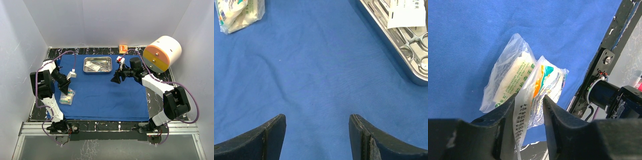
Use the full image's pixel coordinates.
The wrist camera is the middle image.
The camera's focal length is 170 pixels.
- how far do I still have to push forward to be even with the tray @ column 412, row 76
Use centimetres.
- 9.6 cm
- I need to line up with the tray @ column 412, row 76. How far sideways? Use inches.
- 5.3 in to the right
